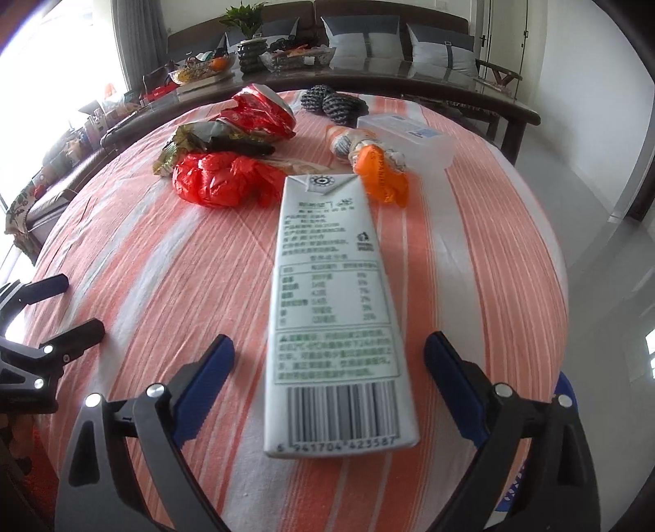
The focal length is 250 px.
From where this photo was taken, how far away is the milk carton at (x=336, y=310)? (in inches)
2.8 inches
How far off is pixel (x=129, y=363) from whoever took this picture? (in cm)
10.3 centimetres
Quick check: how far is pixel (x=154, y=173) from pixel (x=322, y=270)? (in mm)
261 millimetres
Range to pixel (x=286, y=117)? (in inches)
7.9 inches
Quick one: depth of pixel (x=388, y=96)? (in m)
0.448 metres
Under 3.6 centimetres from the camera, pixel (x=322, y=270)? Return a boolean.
False
